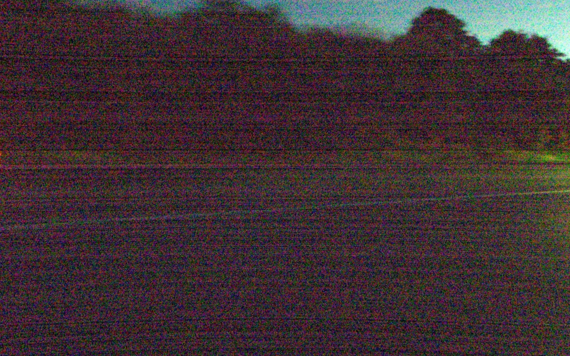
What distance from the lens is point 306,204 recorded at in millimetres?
10832

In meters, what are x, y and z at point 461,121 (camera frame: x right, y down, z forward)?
(19.37, -5.96, 49.02)

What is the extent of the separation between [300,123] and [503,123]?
28.0 meters

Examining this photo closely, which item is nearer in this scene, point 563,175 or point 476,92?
point 563,175

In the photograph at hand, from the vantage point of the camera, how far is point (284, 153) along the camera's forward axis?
36.1 metres

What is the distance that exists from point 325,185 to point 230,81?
2314 centimetres

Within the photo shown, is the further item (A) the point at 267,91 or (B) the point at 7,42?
(A) the point at 267,91

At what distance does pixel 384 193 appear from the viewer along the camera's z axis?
1295 cm

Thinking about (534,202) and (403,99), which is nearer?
(534,202)

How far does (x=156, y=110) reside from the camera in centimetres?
3430

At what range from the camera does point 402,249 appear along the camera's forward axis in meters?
6.54

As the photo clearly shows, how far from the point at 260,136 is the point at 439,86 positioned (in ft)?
63.8

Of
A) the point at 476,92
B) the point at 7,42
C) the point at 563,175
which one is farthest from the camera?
the point at 476,92

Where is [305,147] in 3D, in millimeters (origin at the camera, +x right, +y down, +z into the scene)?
(1763, -2563, 38372)

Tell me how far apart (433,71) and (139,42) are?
1295 inches

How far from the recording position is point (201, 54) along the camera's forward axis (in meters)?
32.2

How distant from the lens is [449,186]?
1454 cm

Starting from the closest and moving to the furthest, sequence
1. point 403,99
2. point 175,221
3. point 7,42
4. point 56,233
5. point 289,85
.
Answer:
point 56,233
point 175,221
point 7,42
point 289,85
point 403,99

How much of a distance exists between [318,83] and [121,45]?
801 inches

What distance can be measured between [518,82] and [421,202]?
155 ft

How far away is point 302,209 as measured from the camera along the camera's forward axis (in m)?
10.1

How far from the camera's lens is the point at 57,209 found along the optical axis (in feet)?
28.3

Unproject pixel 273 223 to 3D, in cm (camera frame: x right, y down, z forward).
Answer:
(-21, 80, 832)
